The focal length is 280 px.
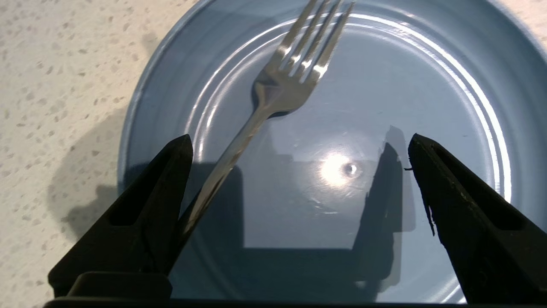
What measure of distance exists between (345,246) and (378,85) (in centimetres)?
7.9

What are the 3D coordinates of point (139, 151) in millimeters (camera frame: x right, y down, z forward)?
(-54, -3, 112)

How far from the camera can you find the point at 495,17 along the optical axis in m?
0.122

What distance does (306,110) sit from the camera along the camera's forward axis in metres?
0.133

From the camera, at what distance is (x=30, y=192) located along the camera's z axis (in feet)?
0.410

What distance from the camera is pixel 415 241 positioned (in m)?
0.129

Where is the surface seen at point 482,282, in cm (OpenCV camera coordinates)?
(5.6, 3.4, 7.4)

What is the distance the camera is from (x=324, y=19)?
0.136 meters

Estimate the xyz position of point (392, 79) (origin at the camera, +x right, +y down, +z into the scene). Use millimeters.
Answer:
(58, -39, 137)

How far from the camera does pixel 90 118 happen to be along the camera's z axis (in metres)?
0.131

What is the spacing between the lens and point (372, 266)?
127 millimetres

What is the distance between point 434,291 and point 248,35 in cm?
14.6

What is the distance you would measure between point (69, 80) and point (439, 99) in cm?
18.1

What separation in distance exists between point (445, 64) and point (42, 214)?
0.204 metres

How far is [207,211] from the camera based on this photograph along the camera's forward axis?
4.94 inches

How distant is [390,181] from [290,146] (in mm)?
51

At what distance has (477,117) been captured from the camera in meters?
0.135

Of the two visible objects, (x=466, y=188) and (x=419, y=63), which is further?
(x=419, y=63)

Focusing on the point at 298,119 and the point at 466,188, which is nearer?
the point at 466,188

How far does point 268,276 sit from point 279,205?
0.032m

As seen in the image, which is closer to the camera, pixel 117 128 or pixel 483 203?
pixel 483 203
